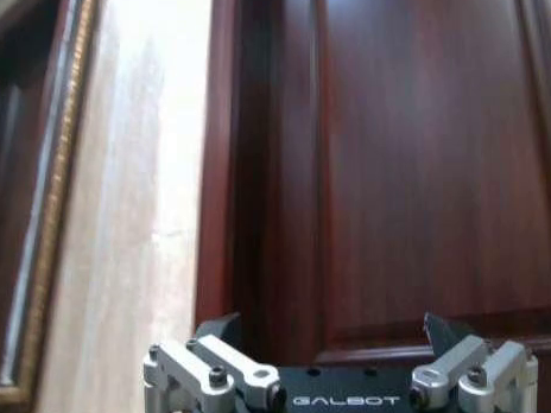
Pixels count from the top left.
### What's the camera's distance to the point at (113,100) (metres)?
approx. 1.13 metres

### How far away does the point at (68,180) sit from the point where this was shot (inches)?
approx. 37 inches

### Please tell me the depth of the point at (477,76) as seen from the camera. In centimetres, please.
approx. 59 centimetres

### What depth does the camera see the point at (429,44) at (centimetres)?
approx. 66 centimetres

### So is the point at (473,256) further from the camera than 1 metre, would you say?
no

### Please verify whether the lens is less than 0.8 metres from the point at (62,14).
no

